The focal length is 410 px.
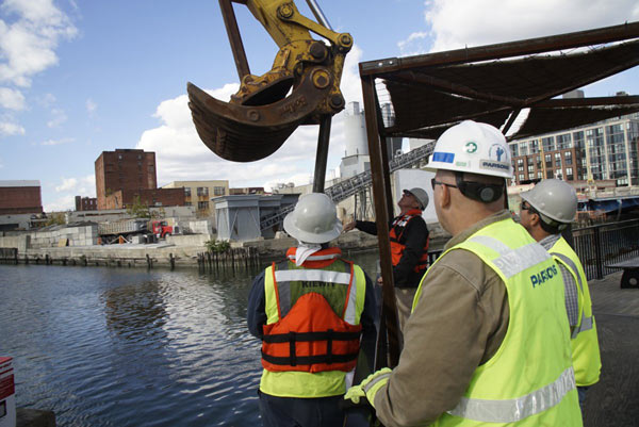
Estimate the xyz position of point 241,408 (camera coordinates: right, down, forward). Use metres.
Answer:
(-1.32, 3.29, 6.86)

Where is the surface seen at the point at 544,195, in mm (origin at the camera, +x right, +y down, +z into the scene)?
(1546, -124, 2789)

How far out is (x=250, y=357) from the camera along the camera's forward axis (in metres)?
9.60

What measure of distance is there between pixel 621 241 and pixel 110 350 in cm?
1390

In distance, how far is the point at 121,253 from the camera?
119 feet

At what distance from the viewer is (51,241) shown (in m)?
46.6

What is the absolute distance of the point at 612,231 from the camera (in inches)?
388

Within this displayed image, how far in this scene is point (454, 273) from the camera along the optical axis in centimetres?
126

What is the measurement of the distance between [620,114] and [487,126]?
4917 mm

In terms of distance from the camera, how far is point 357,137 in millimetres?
56781

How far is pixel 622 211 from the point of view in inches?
1334

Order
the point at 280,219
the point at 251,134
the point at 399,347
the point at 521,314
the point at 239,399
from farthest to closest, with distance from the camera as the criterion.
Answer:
the point at 280,219
the point at 239,399
the point at 251,134
the point at 399,347
the point at 521,314

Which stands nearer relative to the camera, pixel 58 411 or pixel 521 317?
pixel 521 317

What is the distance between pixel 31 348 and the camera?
1191cm

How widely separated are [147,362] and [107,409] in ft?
8.02

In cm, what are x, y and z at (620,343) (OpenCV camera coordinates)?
(280, 121, 379)

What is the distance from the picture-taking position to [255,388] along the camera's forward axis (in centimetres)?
767

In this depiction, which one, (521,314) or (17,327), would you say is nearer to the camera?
(521,314)

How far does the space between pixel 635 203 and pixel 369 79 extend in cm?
3914

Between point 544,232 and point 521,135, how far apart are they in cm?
413

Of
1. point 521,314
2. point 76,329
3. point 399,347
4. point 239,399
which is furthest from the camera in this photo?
point 76,329

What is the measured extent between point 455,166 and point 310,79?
2.70 meters
